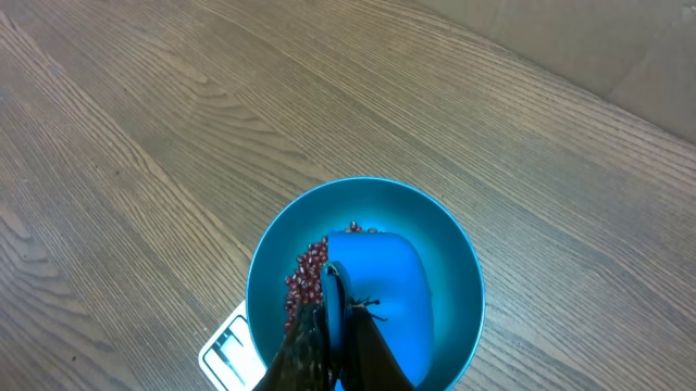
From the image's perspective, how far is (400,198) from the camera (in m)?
0.276

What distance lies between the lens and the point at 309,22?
47.6 cm

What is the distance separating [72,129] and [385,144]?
1.380 ft

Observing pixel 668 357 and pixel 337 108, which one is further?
pixel 337 108

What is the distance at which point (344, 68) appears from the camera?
441 millimetres

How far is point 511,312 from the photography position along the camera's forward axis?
1.046ft

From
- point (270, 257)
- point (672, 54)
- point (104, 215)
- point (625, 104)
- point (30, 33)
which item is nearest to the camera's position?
point (270, 257)

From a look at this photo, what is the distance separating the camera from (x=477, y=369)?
0.307 m

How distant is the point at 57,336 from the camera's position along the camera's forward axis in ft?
1.226

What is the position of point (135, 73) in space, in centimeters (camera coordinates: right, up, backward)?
(-29.3, 16.9, -48.9)

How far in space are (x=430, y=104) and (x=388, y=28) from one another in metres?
0.127

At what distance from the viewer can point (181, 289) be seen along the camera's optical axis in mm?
372

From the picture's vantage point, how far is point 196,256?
1.252 ft

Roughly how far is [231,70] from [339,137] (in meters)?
0.185

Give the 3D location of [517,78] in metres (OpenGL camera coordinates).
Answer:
(0.198, 0.132, -0.402)

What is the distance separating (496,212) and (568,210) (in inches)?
2.67

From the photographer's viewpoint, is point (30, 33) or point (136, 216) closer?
point (136, 216)
